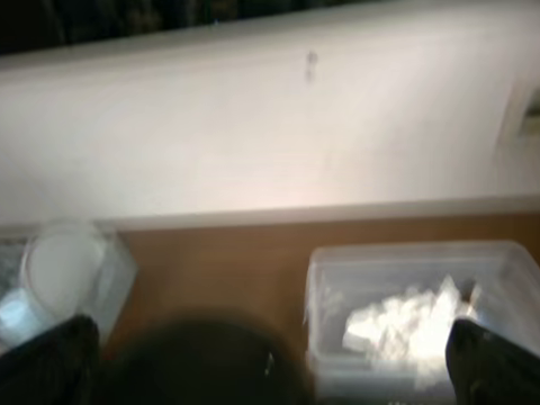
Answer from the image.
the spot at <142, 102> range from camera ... 69.9 cm
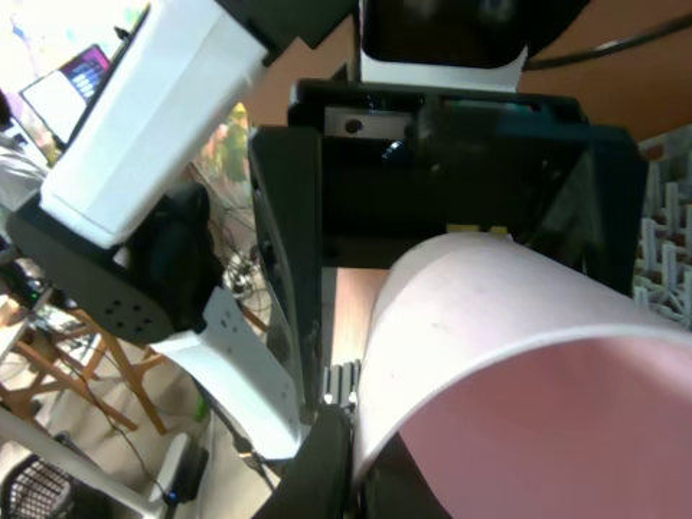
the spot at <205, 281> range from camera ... 37.7 cm
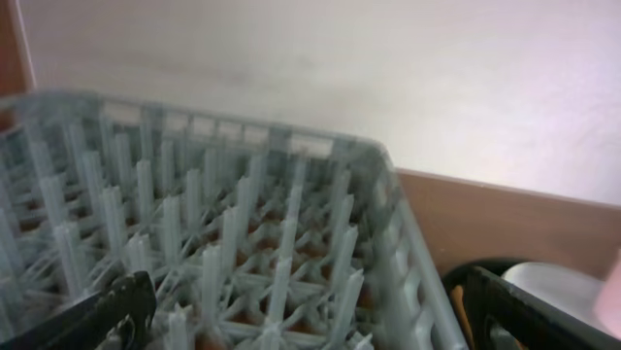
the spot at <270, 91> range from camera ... 58.4 cm
